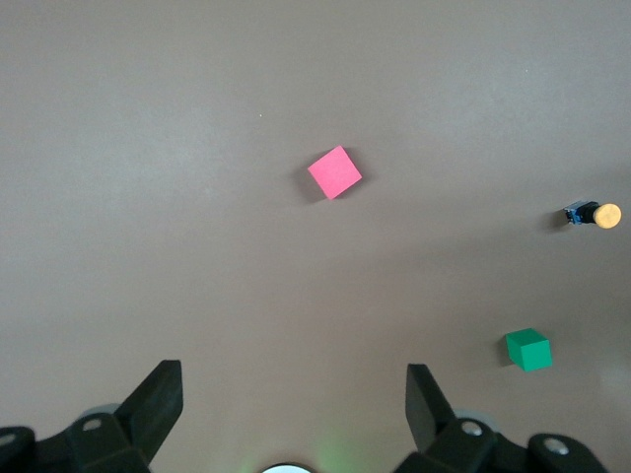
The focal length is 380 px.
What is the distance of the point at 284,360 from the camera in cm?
68.6

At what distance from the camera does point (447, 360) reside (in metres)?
0.696

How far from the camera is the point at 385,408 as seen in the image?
71.0 cm

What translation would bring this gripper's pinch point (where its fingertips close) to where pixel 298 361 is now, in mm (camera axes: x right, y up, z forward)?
(-26, -155, 523)

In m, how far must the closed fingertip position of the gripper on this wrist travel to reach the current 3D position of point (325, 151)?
0.505

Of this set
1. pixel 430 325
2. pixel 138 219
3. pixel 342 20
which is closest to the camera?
pixel 342 20

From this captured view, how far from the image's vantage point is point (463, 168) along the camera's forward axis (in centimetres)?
63.7

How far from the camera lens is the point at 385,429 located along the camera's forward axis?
0.717 meters

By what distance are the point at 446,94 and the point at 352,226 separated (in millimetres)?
262

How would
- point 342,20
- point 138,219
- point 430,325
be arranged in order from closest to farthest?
point 342,20
point 138,219
point 430,325

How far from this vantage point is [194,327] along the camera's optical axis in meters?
0.670

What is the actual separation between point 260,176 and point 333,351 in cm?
33.2

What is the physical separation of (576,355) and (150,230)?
2.615ft

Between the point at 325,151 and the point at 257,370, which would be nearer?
the point at 325,151

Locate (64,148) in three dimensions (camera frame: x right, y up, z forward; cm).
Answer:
(-40.9, 14.9, 60.9)

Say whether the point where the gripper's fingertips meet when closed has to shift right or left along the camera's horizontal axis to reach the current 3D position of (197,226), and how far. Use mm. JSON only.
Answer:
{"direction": "left", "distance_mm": 192}

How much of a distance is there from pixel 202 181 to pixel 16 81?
1.048 ft

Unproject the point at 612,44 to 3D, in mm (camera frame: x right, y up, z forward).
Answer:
(472, 315, 610)

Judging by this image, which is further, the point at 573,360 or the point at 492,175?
the point at 573,360

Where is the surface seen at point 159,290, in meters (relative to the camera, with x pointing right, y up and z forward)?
(-0.274, -0.085, 0.656)

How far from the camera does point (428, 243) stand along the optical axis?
65.7cm

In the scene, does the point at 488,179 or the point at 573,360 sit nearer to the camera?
the point at 488,179

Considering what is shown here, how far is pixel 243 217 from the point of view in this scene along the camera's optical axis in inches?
25.14

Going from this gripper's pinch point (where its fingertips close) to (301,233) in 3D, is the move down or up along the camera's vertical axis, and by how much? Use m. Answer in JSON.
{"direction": "up", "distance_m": 0.075}

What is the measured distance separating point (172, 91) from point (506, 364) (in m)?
0.749

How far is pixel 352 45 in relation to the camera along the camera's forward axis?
59.7 cm

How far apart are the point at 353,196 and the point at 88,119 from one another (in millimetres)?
443
